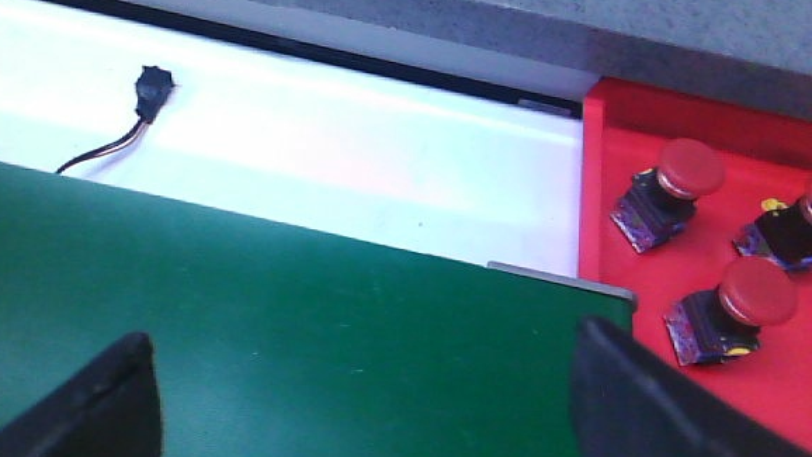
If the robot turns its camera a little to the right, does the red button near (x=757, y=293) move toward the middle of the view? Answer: Yes
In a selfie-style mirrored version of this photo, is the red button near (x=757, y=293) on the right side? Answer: No
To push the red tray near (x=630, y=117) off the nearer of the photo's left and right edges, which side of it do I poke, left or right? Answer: Left
